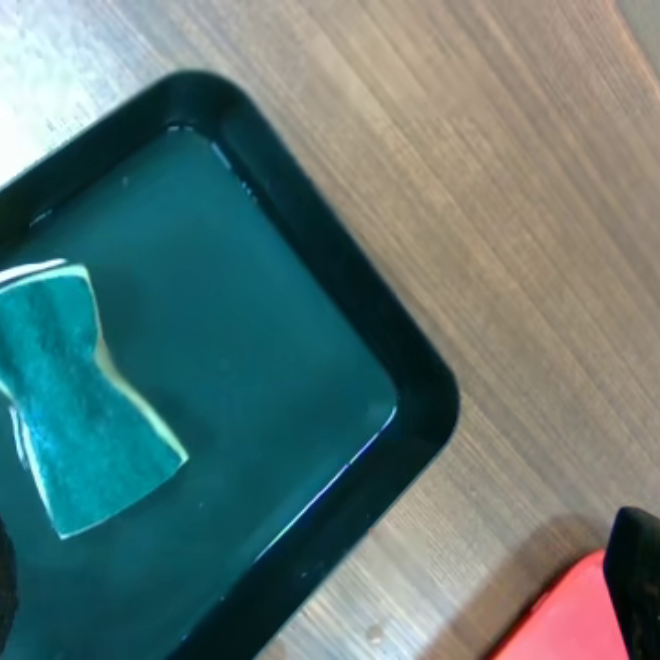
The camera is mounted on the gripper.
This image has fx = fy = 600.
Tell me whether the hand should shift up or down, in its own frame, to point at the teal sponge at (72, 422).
down
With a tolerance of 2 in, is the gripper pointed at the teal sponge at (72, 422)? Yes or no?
No.
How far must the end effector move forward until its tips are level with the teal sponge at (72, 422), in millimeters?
107
